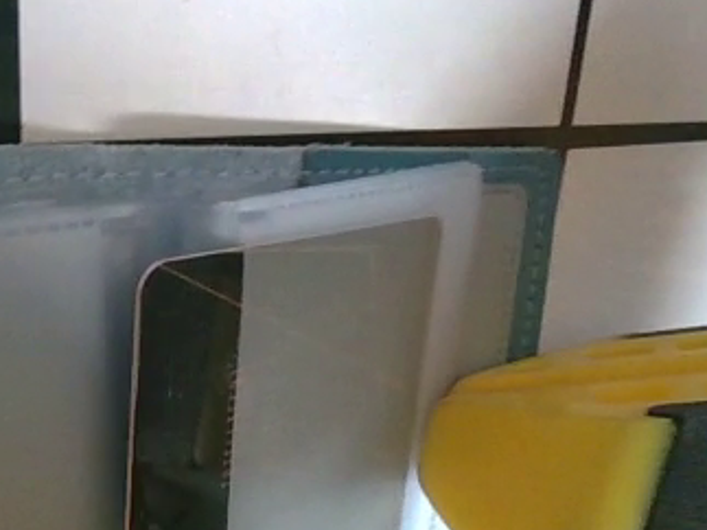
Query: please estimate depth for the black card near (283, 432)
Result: 11.5 centimeters
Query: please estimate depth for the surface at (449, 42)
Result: 12.7 centimeters
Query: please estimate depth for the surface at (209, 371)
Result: 10.3 centimeters
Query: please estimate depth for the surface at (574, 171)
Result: 15.9 centimeters
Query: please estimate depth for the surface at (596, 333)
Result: 18.0 centimeters
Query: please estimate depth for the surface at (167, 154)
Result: 9.5 centimeters
